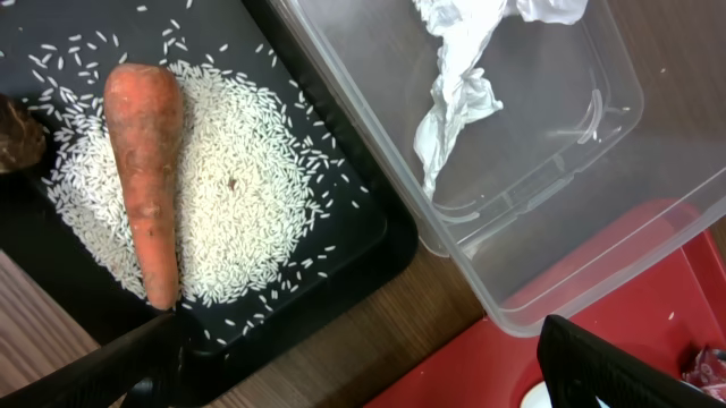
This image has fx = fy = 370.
After applying np.flipud to the image, which would appear higher, the carrot @ (142, 94) or the white tissue @ (462, 20)?
the carrot

If the image were mirrored left-to-right, which side would the carrot @ (142, 94) be on relative to the white tissue @ (462, 20), right or left?
right

On a round trip from its current spot to the white tissue @ (462, 20) and back, does the gripper's outbound leg head left in the camera view?
no

